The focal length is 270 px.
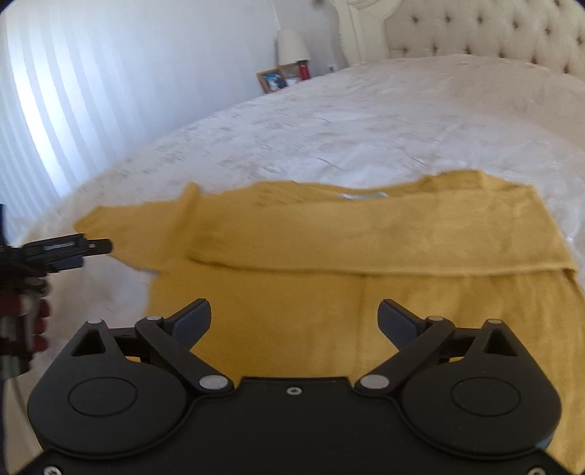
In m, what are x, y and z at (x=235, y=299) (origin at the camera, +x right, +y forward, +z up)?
(-0.051, 0.215, -0.049)

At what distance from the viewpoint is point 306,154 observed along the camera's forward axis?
0.413 meters

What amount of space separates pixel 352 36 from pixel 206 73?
821 millimetres

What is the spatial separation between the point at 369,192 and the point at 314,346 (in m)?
0.194

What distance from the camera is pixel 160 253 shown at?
0.948ft

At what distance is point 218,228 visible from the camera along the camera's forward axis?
29.9cm

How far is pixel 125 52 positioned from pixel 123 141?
0.487 meters

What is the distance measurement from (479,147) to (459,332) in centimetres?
39.0

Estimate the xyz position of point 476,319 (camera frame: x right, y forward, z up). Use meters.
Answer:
(0.122, 0.151, -0.054)

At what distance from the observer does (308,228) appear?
0.862ft

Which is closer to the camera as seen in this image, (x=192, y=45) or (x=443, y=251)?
(x=443, y=251)

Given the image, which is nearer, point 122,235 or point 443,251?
point 443,251

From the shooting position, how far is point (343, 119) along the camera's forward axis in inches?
20.67

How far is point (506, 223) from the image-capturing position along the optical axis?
205mm

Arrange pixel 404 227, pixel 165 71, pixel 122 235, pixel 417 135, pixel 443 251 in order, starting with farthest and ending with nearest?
pixel 165 71 > pixel 417 135 > pixel 122 235 > pixel 404 227 > pixel 443 251

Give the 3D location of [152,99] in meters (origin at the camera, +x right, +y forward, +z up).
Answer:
(-0.750, 1.127, 0.727)

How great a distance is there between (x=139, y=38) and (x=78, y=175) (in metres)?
0.767

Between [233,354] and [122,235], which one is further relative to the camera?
[122,235]

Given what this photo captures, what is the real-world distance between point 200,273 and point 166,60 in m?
1.418

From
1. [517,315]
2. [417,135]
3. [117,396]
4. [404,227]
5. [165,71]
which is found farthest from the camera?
[165,71]

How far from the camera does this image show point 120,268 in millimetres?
287

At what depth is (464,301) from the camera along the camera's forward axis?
0.539 feet

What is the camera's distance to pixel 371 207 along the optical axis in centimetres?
27.1
